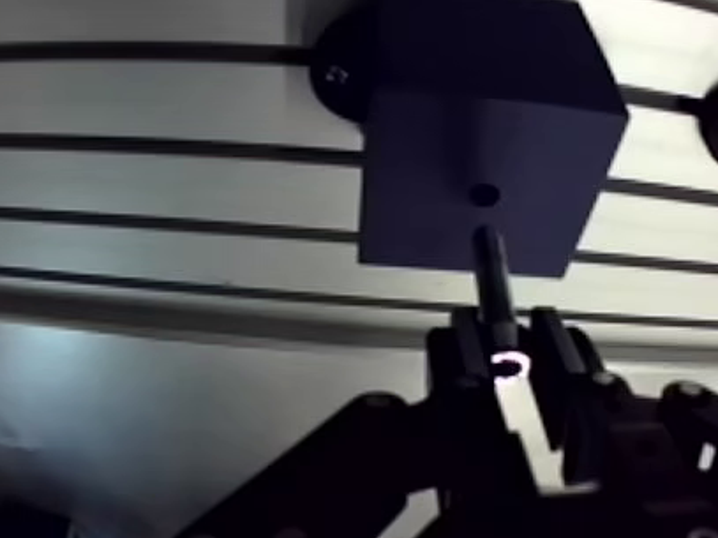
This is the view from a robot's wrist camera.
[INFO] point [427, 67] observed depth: 18.7 cm
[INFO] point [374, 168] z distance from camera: 20.2 cm
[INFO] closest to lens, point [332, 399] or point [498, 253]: point [498, 253]
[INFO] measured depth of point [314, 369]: 39.8 cm
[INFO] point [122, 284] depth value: 36.8 cm
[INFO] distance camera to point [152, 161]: 29.4 cm
